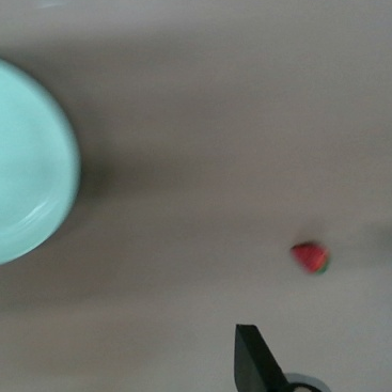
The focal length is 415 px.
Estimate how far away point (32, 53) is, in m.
0.339
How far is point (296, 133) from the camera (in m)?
0.391
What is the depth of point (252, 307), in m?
0.477
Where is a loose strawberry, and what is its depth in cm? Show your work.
Position in the image: (311, 255)
Edge pixels: (300, 243), (325, 268)
Size in pixels = √((325 - 300)² + (268 - 243)²) = 35 px
Actual size ≈ 3.6 cm
Distance from the camera = focal length × actual size / size in pixels = 415 × 3.6 / 35 = 42.7 cm
